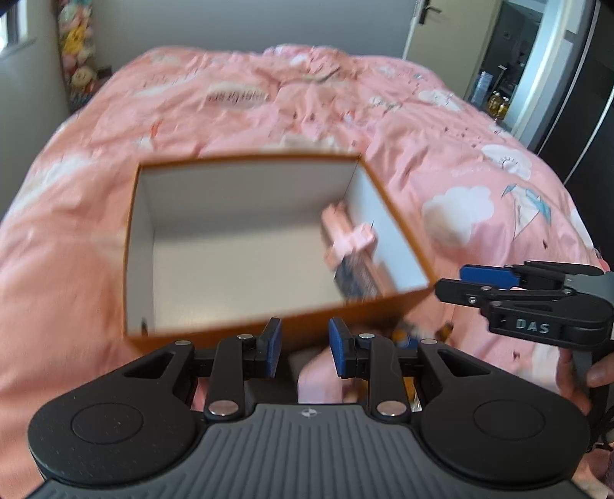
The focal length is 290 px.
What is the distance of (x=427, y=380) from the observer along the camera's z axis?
80 millimetres

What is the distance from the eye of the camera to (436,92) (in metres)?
0.966

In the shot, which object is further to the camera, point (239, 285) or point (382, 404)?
point (239, 285)

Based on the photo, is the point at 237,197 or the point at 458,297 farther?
the point at 237,197

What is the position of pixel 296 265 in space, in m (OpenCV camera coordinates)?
(-0.016, 0.013, 0.386)

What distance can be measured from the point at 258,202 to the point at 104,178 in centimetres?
24.2

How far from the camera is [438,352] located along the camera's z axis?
0.284 feet

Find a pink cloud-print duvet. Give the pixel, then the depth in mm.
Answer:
(230, 115), 621 mm

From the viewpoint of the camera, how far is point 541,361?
243 mm

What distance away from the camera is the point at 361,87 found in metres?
0.892

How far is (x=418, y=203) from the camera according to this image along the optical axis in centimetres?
50.3

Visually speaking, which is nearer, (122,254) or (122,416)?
(122,416)

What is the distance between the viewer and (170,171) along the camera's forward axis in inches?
12.04

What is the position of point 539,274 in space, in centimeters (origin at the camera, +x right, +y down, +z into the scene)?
(20.8, 1.7, 19.5)

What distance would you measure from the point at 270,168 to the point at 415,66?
137.0cm

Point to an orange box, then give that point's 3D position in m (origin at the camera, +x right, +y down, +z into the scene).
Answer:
(396, 217), at (0.104, -0.046, 0.328)

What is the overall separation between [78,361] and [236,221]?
0.288 m

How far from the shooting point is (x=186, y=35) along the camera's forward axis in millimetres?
1412

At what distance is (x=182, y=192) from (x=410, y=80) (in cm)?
118.0
